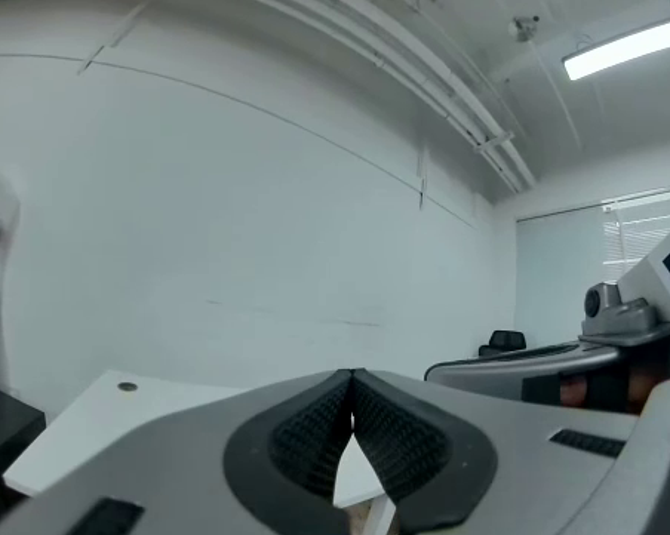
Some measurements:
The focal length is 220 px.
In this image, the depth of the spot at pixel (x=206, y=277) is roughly 96 cm.
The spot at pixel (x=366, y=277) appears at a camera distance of 138 cm.
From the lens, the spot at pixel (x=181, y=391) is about 64 cm away.
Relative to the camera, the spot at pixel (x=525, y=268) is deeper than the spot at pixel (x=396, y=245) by 39 cm.
